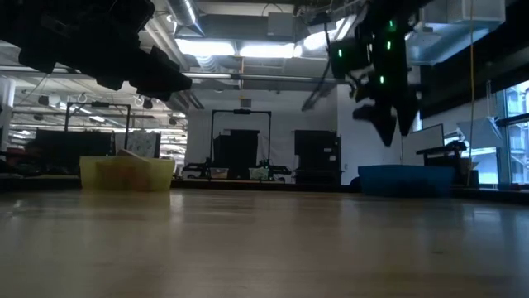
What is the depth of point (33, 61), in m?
0.328
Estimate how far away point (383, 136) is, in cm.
53.0
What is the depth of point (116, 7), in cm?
28.7
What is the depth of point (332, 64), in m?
0.508
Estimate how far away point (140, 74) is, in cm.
25.9
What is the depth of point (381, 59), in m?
0.481
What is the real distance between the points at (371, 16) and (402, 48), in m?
0.077
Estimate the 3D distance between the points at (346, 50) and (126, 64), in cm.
38.1
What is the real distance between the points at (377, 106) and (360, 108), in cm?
2.8
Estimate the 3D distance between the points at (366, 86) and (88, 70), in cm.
46.7
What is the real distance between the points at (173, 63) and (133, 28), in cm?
6.7
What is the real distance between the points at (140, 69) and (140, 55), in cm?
1.4
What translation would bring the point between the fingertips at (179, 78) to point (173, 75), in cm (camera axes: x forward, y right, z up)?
2.1, -1.4, 0.8
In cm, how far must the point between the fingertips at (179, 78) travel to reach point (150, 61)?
3.0
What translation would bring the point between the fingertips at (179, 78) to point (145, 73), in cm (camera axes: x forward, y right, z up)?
-1.7, -2.8, 0.0
